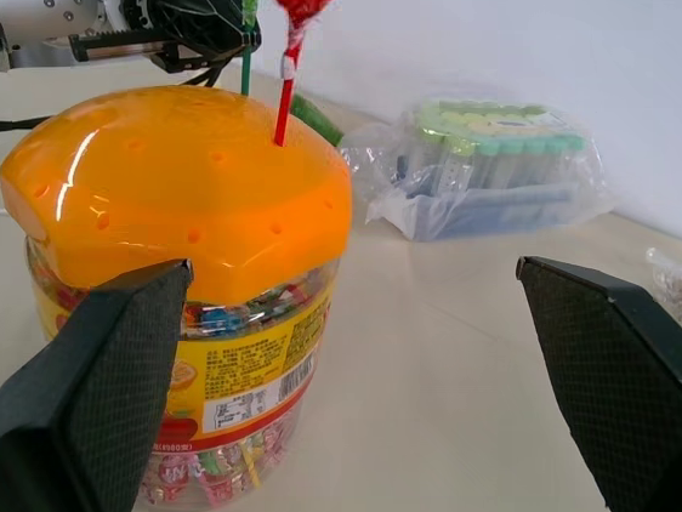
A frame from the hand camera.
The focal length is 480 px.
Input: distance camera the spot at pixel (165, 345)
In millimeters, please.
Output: Roughly 86 millimeters.
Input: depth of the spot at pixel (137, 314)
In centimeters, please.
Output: Around 7.4 centimeters.
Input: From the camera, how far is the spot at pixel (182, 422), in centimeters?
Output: 18.4 centimeters or so.
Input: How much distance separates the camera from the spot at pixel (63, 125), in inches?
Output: Approximately 6.1 inches.
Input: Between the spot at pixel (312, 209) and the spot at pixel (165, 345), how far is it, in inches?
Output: approx 3.5 inches
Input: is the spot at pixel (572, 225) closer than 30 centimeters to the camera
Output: no
